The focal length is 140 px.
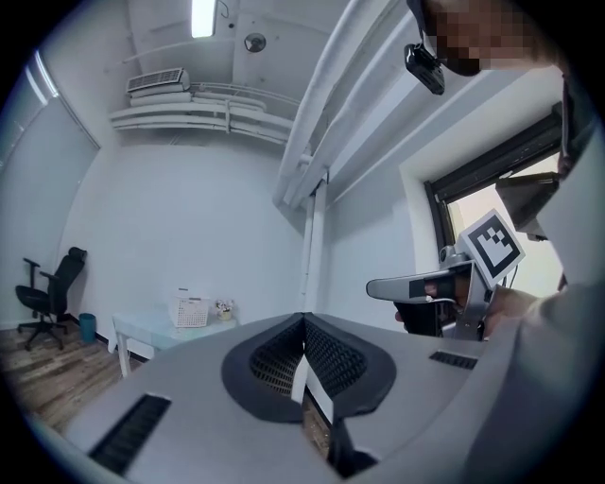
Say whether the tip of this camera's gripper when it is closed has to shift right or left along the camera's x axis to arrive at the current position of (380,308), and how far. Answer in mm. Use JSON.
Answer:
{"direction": "right", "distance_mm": 397}

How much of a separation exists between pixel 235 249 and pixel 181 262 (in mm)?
564

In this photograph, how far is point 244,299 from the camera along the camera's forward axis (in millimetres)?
1258

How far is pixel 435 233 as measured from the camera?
23.54 inches

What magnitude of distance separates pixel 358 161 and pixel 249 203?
1.14 m

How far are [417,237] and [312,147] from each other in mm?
1508

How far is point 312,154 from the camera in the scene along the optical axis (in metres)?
1.47

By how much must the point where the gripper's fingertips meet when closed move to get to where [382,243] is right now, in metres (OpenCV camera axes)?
(0.422, -0.052, 0.600)

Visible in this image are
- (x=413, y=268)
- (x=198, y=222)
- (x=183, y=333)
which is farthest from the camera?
(x=198, y=222)

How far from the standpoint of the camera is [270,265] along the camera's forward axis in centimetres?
141.0

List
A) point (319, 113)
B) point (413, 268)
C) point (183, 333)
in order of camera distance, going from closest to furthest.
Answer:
point (413, 268), point (319, 113), point (183, 333)

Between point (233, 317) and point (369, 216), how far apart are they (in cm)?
141.7

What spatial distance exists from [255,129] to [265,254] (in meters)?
1.41

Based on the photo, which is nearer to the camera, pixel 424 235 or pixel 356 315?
pixel 424 235

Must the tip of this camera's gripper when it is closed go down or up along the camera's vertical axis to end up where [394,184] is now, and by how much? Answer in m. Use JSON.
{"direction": "up", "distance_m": 0.363}

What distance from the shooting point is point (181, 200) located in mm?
1224

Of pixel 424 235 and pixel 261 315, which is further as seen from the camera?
pixel 261 315

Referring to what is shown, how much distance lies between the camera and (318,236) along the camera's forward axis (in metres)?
1.05

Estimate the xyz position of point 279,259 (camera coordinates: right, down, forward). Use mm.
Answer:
(-239, 169, 1452)

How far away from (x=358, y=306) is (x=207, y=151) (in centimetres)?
226.1

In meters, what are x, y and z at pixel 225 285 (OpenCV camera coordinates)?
(-0.728, 0.406, 1.226)

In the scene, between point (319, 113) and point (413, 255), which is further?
point (319, 113)

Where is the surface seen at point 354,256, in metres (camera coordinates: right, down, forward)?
(0.349, 0.092, 0.933)

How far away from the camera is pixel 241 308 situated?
1229 mm

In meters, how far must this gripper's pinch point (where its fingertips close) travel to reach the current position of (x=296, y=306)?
1.43

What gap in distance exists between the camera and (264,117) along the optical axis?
1.19 m

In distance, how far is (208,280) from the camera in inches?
46.53
